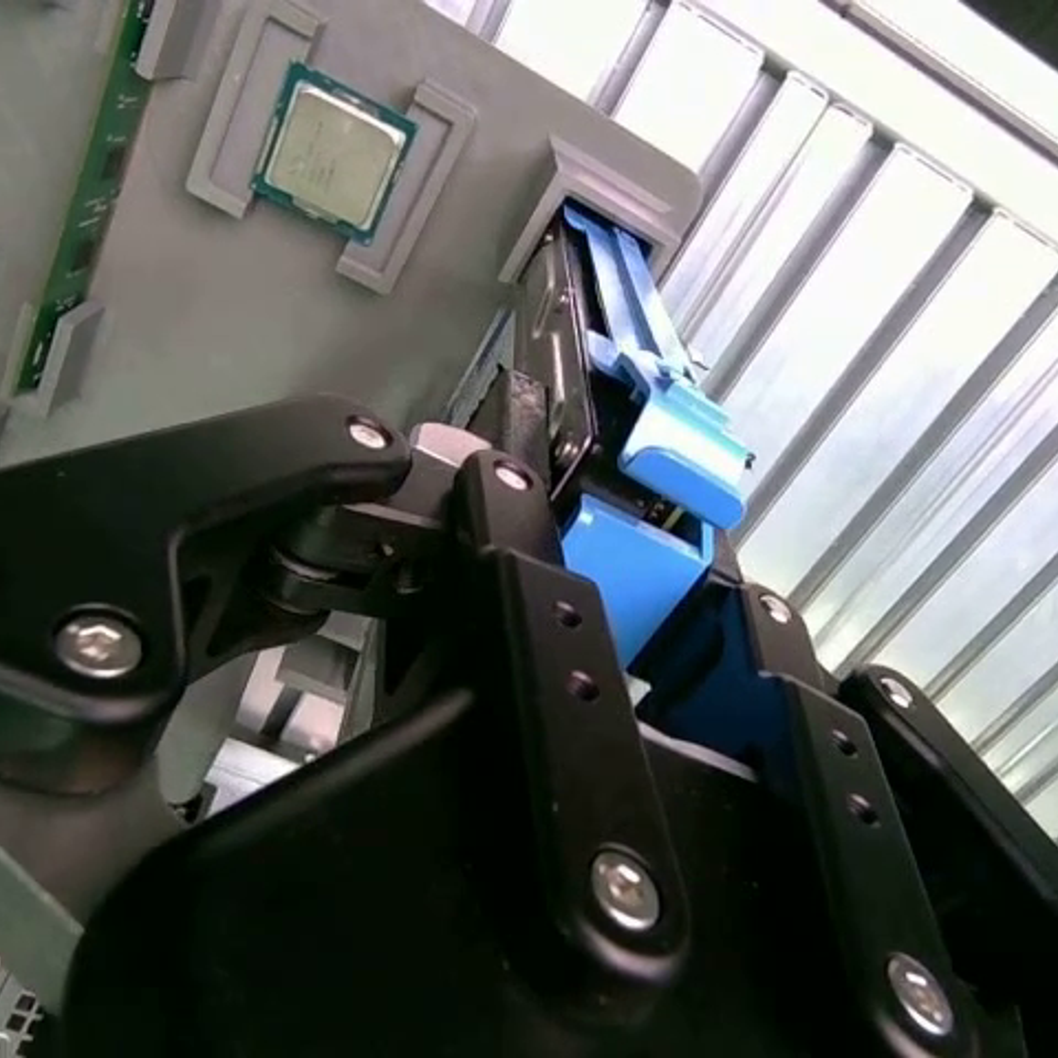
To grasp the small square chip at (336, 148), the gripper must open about 3.6 cm.
